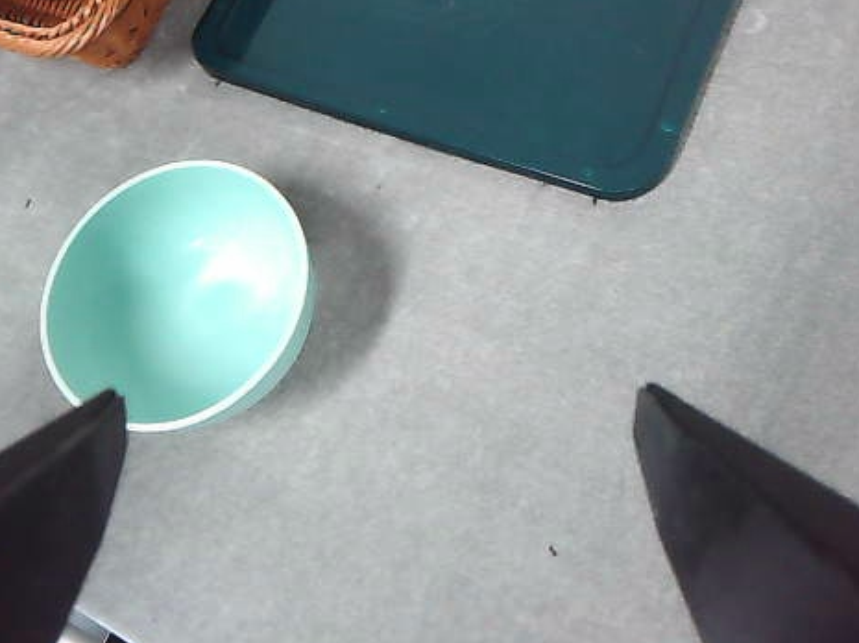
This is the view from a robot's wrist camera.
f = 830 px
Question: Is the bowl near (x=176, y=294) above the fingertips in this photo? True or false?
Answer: True

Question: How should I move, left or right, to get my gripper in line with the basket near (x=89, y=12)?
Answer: Left

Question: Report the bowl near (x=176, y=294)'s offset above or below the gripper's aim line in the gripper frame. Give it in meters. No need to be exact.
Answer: Down by 0.11 meters

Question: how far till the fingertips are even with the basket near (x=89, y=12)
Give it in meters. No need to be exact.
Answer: Approximately 0.32 meters

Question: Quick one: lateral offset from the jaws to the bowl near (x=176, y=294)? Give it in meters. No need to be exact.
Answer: Left by 0.10 meters

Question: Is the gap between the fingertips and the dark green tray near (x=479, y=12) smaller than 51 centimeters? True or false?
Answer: True

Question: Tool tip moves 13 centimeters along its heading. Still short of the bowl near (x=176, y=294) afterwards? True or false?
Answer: True

